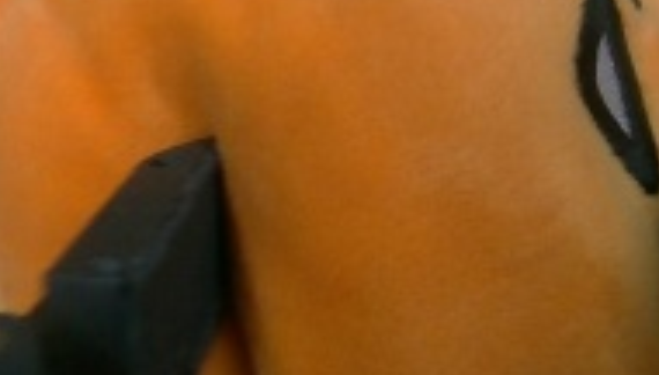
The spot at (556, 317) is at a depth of 83 millimetres.
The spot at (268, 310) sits 91 millimetres from the camera.
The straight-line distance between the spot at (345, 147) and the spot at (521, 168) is 20 millimetres.
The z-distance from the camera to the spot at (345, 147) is 88 millimetres.
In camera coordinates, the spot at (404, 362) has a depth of 84 millimetres.
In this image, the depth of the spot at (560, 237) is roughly 83 millimetres.
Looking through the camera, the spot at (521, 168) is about 84 millimetres away.
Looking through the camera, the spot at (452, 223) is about 85 millimetres away.
